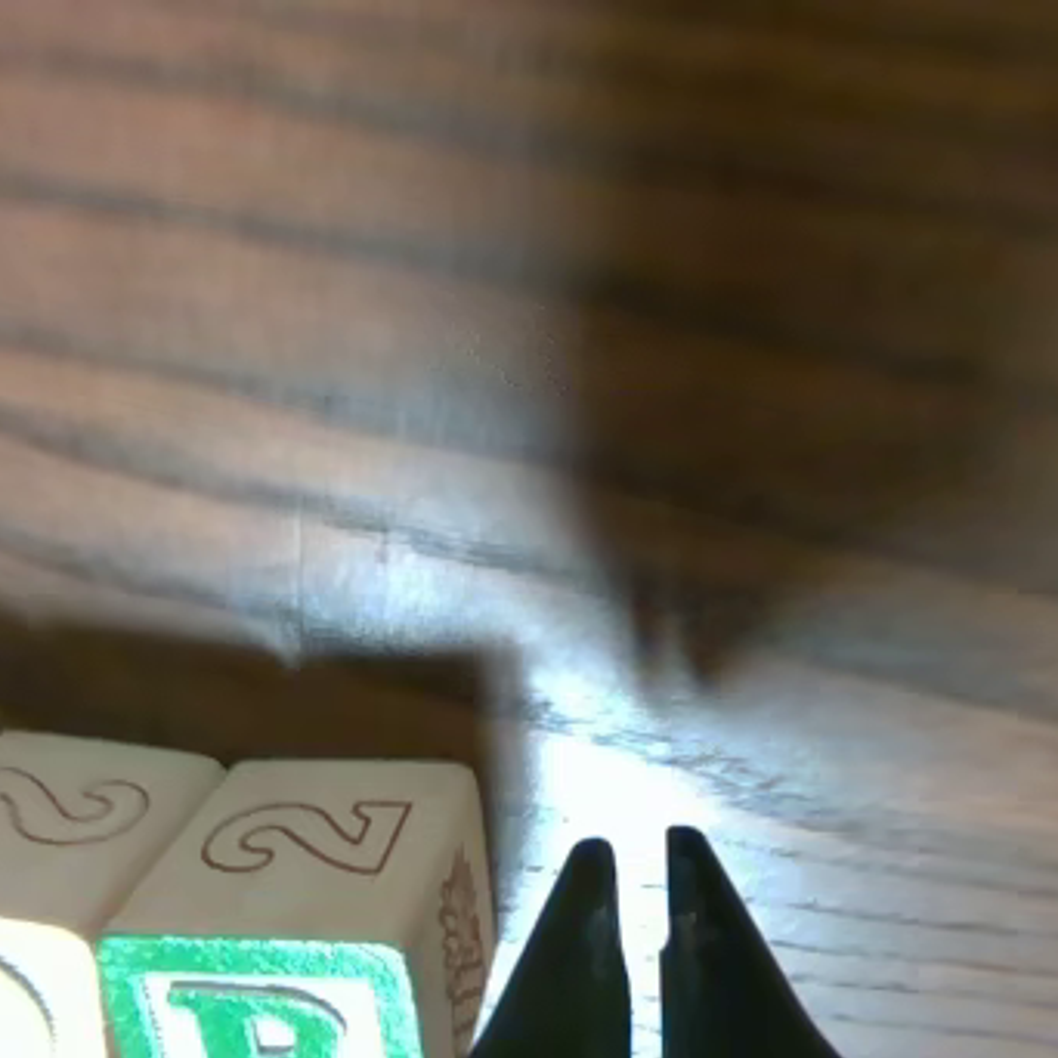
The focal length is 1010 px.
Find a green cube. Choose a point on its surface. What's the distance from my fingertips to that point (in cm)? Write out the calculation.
Where the fingertips would meet: pixel (609, 921), depth ≈ 9.5 cm
Green cube: pixel (261, 1022), depth ≈ 9.3 cm
Forward = object depth − fingertip depth = 9.3 − 9.5 = -0.2 cm
Right of the fingertips ≈ -3.3 cm
Down from the fingertips ≈ 0.9 cm
Straight-line distance = √(forward² + right² + down²) = √((-0.2)² + (-3.3)² + 0.9²) = 3.4 cm
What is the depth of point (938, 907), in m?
0.118
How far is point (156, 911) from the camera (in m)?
0.095
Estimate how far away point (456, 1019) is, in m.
0.105
